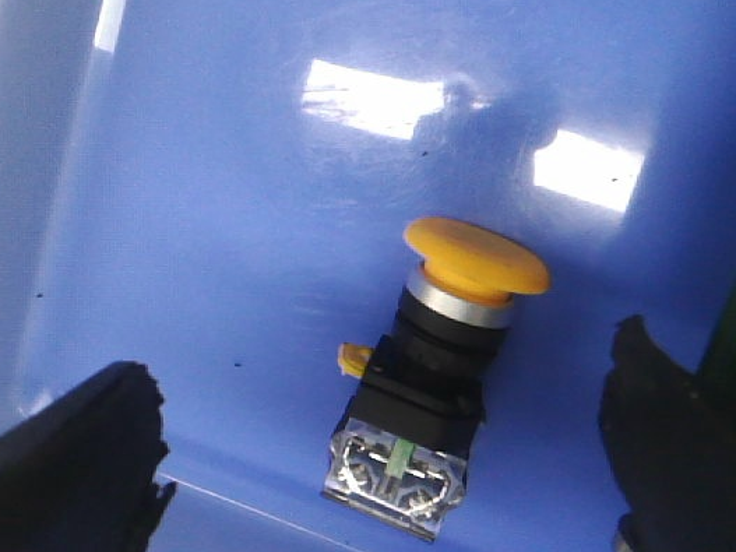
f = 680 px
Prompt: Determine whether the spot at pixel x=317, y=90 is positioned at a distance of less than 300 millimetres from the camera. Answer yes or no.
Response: yes

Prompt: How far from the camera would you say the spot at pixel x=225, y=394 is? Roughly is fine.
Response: about 214 millimetres

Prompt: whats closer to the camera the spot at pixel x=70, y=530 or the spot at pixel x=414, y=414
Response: the spot at pixel x=70, y=530

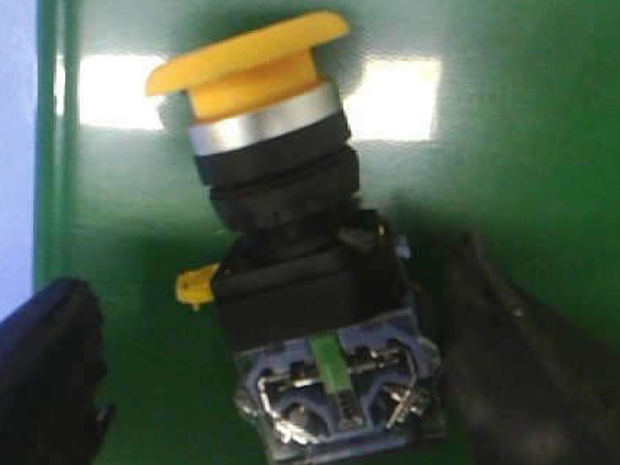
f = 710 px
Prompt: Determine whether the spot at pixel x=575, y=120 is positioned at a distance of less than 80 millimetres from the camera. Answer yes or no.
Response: no

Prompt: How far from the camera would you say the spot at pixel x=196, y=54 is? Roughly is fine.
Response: about 117 millimetres

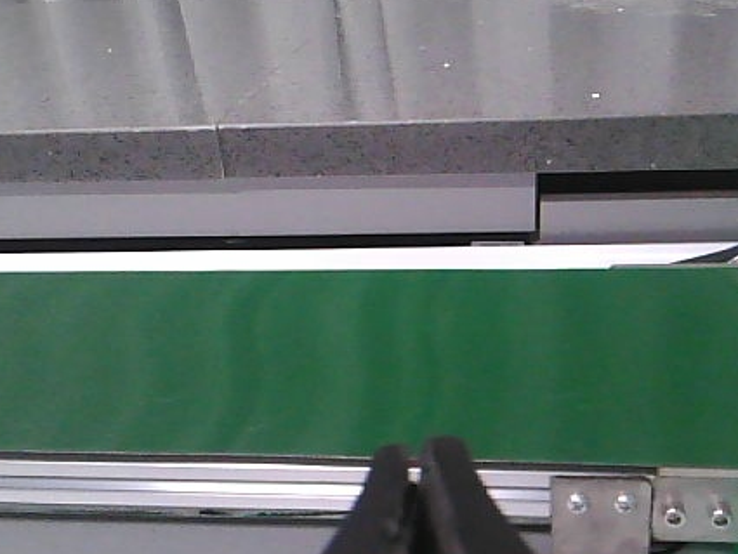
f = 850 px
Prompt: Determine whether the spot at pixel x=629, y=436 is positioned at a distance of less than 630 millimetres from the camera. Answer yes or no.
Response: yes

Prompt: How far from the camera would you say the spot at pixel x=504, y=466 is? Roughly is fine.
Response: about 294 millimetres

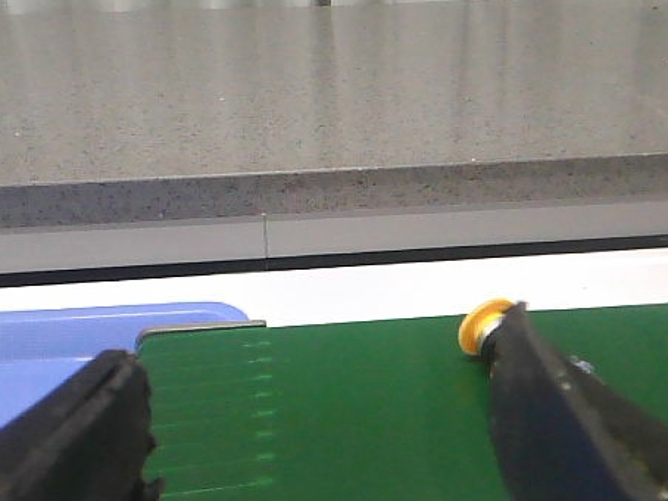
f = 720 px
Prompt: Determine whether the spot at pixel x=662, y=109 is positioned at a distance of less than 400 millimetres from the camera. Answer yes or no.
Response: no

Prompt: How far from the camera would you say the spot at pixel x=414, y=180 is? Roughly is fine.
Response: about 604 millimetres

